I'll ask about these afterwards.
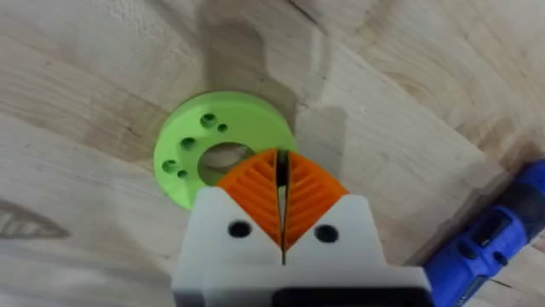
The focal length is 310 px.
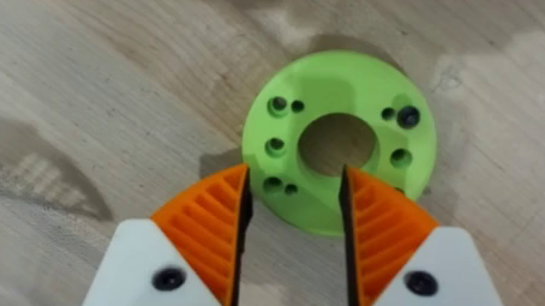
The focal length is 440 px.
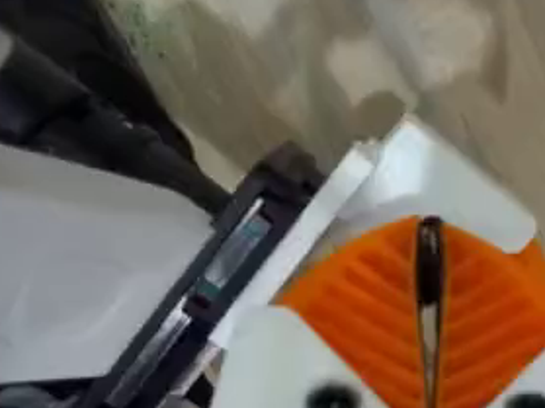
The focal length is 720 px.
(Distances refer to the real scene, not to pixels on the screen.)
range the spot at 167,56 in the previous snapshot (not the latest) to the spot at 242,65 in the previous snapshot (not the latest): 3.6 cm
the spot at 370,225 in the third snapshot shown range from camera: 21.9 cm
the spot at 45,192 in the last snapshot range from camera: 17.0 cm
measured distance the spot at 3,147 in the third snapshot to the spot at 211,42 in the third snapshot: 24.4 cm
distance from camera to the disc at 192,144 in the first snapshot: 20.4 cm
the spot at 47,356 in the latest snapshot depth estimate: 19.8 cm
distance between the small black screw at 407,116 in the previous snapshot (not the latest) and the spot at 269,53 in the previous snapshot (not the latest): 7.0 cm
